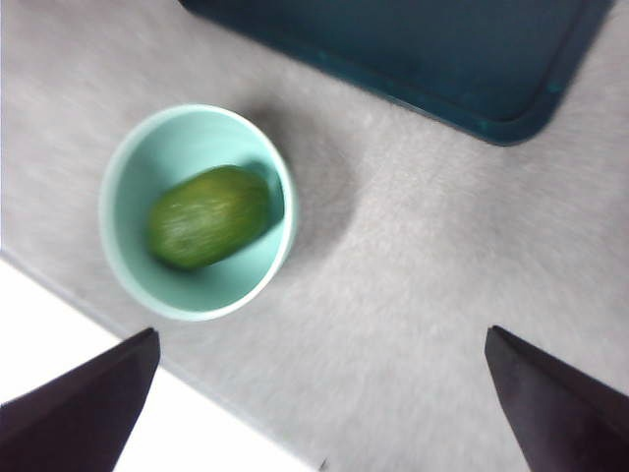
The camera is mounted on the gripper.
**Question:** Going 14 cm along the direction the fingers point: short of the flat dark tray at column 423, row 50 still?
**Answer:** yes

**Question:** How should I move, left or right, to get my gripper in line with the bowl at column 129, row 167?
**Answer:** left

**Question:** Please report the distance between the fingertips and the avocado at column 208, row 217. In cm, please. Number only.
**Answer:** 15.4

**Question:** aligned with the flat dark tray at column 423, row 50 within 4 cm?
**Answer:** no

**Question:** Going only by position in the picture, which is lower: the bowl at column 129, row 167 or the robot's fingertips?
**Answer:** the robot's fingertips

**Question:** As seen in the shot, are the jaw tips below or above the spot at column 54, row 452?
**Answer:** above

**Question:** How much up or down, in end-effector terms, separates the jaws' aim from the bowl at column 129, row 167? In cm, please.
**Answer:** 1.3 up

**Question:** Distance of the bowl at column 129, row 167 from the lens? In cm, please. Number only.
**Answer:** 26.9

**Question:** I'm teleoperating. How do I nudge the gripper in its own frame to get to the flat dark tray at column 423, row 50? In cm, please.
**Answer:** 6.0 right, 7.9 up, 18.7 forward

